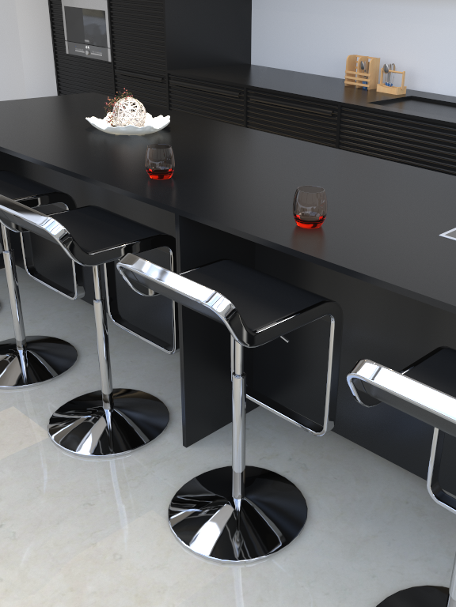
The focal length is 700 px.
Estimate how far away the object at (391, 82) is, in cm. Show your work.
Opposite edges: (376, 88), (406, 88)
True size ≈ 18.8 cm
Size in pixels = 406 - 376 = 30 px
Distance = focal length × true size / size in pixels = 700 × 18.8 / 30 = 438.7 cm
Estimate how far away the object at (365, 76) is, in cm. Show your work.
Opposite edges: (367, 60), (366, 89)
True size ≈ 18.5 cm
Size in pixels = √((367 - 366)² + (89 - 60)²) = 29 px
Distance = focal length × true size / size in pixels = 700 × 18.5 / 29 = 446.6 cm
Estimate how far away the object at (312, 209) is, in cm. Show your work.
Opposite edges: (309, 185), (309, 228)
True size ≈ 12.0 cm
Size in pixels = 228 - 185 = 43 px
Distance = focal length × true size / size in pixels = 700 × 12.0 / 43 = 195.3 cm
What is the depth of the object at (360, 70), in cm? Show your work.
Opposite edges: (345, 72), (379, 72)
True size ≈ 22.2 cm
Size in pixels = 379 - 345 = 34 px
Distance = focal length × true size / size in pixels = 700 × 22.2 / 34 = 457.1 cm
